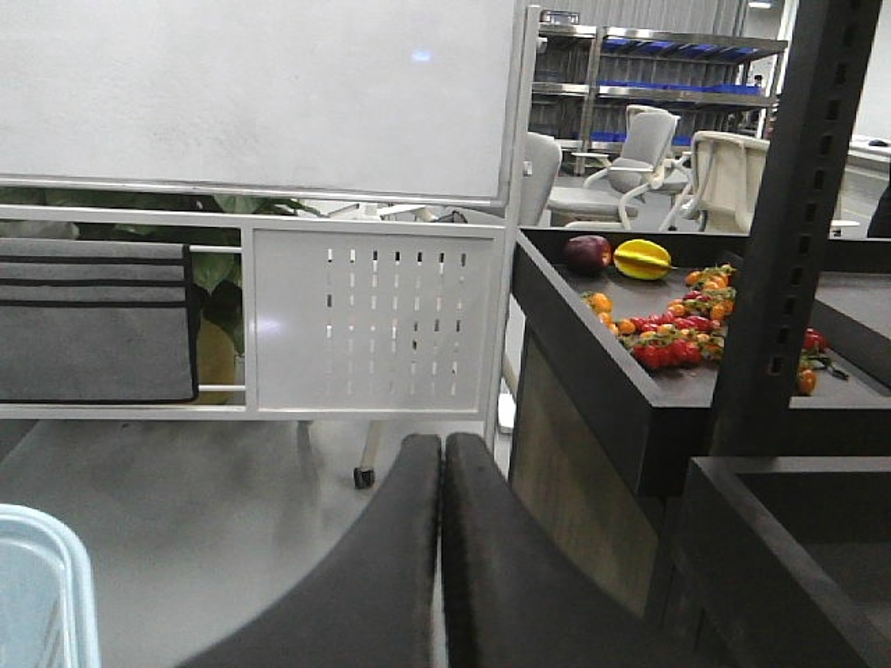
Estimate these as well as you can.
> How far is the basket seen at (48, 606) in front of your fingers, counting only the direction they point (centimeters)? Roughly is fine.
About 13cm.
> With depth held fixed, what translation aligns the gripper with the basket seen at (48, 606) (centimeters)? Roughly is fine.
17cm left / 15cm down.
